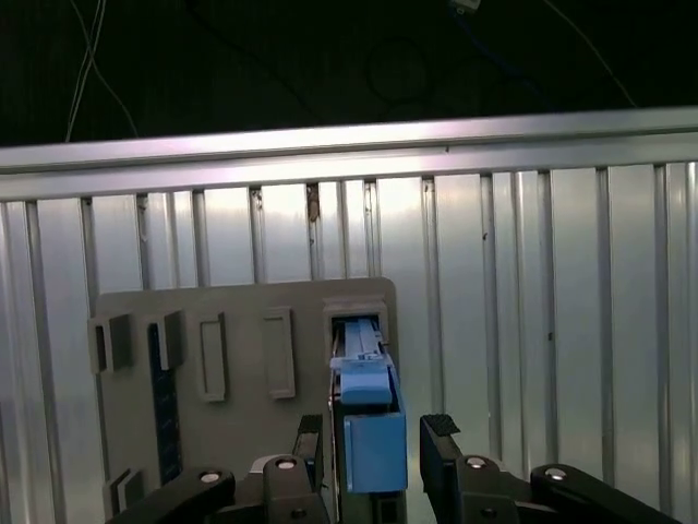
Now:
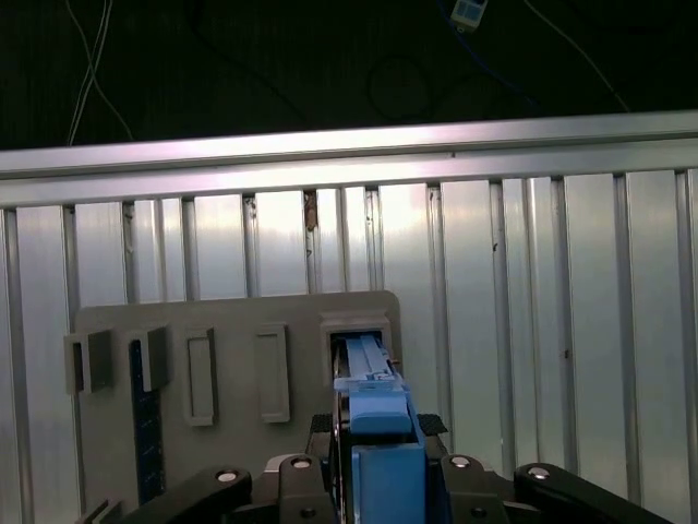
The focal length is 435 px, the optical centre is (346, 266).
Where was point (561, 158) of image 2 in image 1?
[547, 153]
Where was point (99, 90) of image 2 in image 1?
[98, 72]
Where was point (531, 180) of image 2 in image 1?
[519, 174]
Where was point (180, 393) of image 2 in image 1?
[194, 372]
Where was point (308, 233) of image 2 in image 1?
[310, 223]
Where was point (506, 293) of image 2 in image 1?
[495, 279]
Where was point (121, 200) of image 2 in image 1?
[135, 192]
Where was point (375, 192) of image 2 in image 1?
[373, 185]
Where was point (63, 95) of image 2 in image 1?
[62, 78]
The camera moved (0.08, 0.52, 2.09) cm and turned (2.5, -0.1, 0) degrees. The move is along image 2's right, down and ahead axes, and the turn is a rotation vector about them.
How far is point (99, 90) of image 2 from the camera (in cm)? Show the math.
In image 1: (98, 72)
Lens distortion: small
With the camera's turn undone = (98, 72) rotated by (-2.5, 0.1, 0) degrees = (103, 95)
Disparity in y = 95 - 90 = 5 px, too small to triangulate
Estimated depth: about 111.7 cm
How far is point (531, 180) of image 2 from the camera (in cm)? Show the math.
In image 1: (519, 174)
Lens distortion: small
With the camera's turn undone = (519, 174) rotated by (-2.5, 0.1, 0) degrees = (518, 194)
Disparity in y = 194 - 180 = 14 px
Pixels from centre = 194 - 266 = -72 px
Depth = (focal length * move down - pixels from centre * move ahead) / disparity = (435 * 0.52 - (-72) * 2.09) / 14 = (226.2 - (-150.48)) / 14 = 376.68 / 14 = 26.9 cm
